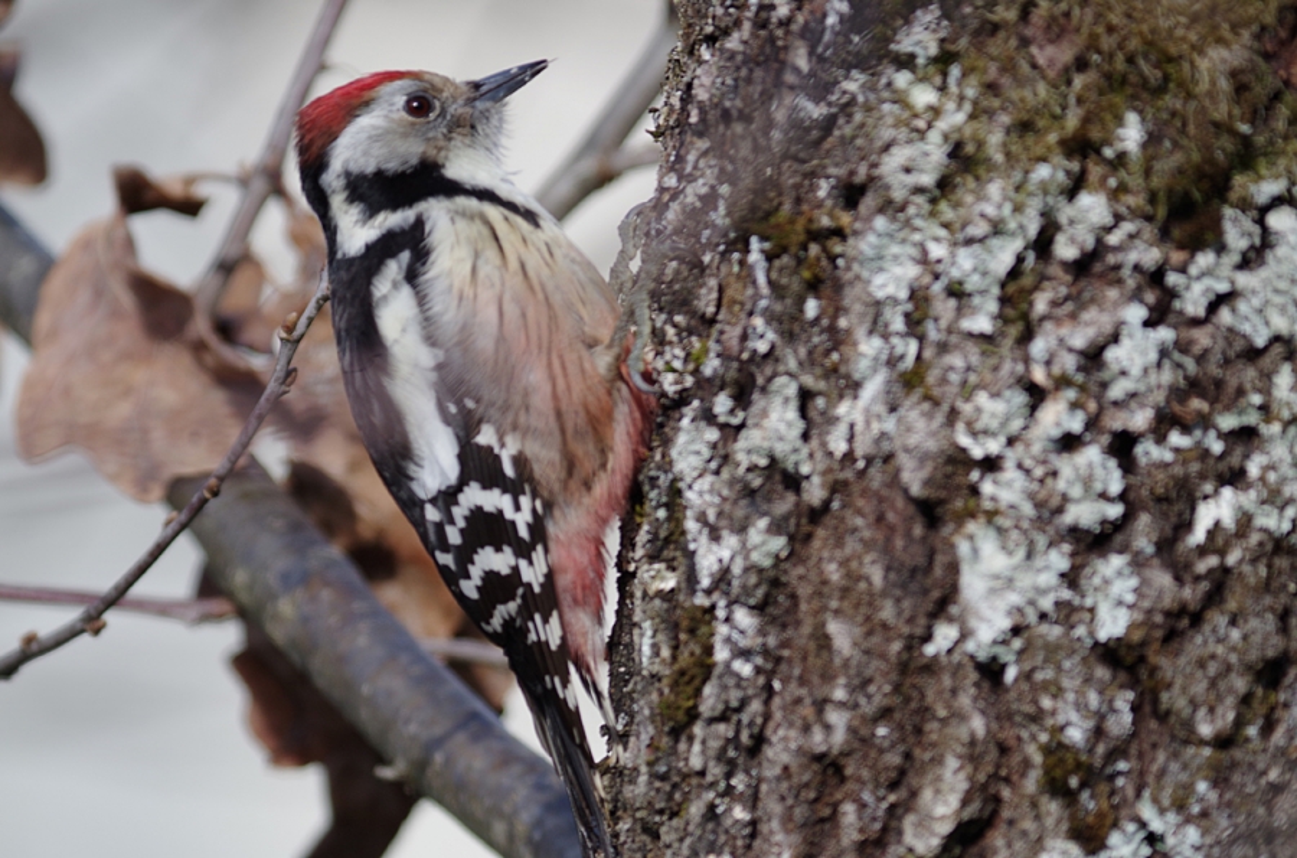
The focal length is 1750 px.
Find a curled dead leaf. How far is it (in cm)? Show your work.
Location: (124, 371)
Edge pixels: (67, 253), (176, 475)
Span in the image = √((176 − 67)² + (475 − 253)²) = 247 px
Physical span ≈ 6.0 cm
Depth = focal length × physical span / span in the image = 1750 × 6.0 / 247 = 42.5 cm
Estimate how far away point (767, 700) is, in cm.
26.5
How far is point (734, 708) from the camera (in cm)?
26.7
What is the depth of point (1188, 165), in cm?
24.6
